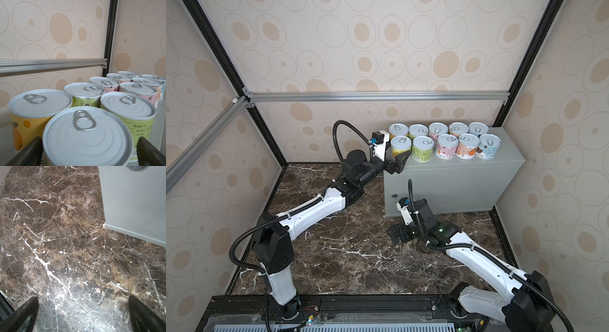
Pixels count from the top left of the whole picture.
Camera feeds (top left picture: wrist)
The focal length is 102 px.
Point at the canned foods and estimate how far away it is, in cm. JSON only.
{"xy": [126, 106], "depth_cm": 14.0}
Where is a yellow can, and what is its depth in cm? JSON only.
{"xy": [87, 143], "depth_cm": 7.8}
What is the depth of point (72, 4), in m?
0.41
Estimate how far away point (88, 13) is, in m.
0.48
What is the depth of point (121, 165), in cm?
6.5
